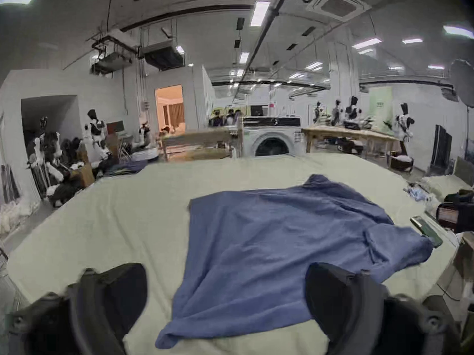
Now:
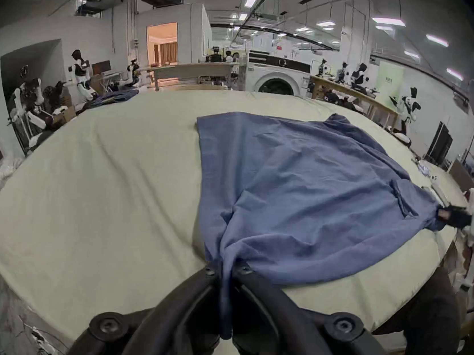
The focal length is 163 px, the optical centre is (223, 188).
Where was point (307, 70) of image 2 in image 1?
[298, 124]
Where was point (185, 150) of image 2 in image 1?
[178, 231]
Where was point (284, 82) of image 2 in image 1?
[278, 140]
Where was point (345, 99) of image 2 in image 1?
[343, 137]
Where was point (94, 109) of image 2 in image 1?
[109, 178]
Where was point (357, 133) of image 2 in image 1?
[335, 188]
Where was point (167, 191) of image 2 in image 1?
[162, 264]
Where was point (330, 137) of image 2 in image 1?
[304, 202]
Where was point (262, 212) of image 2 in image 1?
[224, 281]
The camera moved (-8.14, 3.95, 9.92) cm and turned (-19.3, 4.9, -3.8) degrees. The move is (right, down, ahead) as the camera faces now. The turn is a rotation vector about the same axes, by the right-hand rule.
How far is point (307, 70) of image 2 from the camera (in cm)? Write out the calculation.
Same point in image 1: (298, 124)
Lens distortion: too large to triangulate
Depth ~ 107.1 cm
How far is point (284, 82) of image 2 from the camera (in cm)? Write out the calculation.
Same point in image 1: (278, 140)
Lens distortion: too large to triangulate
Depth ~ 117.6 cm
